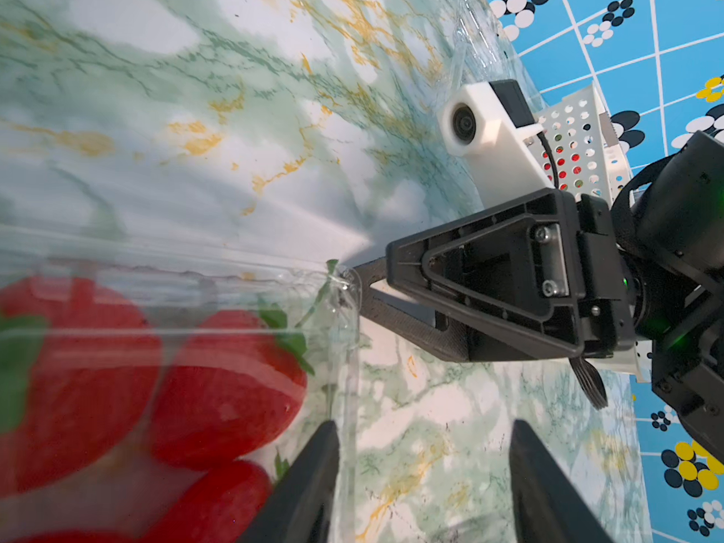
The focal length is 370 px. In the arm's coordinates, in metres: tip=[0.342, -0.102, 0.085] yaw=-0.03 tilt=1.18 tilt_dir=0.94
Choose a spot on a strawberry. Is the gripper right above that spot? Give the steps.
Strawberry: at (234, 385)
Spot straight below the gripper: (275, 430)
Offset right in the image ≈ -0.016 m
Offset up in the image ≈ 0.014 m
Image right, in the arm's axes = (cos(yaw), sin(yaw)) = (cos(-0.03), sin(-0.03)) = (1.000, -0.030)
Image up, in the arm's axes = (-sin(yaw), cos(yaw)) = (0.030, 1.000)
Move = offset right * image right + offset up * image up = -0.016 * (1.000, -0.030) + 0.014 * (0.030, 1.000) = (-0.016, 0.014) m
Target = tip + move = (0.342, -0.102) + (-0.016, 0.014) = (0.326, -0.088) m
Length of the move = sqrt((-0.016)^2 + 0.014^2) = 0.021 m
Lined up (within 0.02 m)? 0.021 >= 0.02, so no
